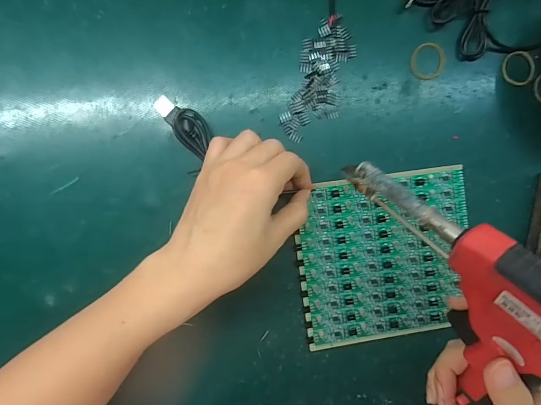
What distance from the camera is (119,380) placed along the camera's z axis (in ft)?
0.86

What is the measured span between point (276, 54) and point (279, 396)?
289 millimetres

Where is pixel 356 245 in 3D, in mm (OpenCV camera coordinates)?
(76, 37, 288)

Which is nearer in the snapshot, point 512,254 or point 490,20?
point 512,254

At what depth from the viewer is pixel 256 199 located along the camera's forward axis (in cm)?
21.5

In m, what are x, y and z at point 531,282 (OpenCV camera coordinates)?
(0.132, 0.041, 0.160)

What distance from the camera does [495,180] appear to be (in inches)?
11.36

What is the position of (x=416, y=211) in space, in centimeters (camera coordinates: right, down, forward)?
(9.5, 0.6, 21.2)

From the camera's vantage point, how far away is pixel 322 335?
0.950 ft

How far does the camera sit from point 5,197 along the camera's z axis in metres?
0.28

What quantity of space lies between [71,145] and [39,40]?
0.266 ft

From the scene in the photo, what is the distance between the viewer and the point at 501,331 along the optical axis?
0.18 metres

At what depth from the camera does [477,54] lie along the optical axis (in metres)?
0.28

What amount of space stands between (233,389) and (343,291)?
12.5cm

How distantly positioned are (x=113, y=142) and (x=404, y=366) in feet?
1.02

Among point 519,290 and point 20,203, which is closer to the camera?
point 519,290

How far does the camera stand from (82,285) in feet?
0.95

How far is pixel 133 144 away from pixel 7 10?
0.13 metres

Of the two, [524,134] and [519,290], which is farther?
[524,134]

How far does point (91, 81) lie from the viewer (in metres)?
0.28

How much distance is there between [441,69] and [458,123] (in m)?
0.05
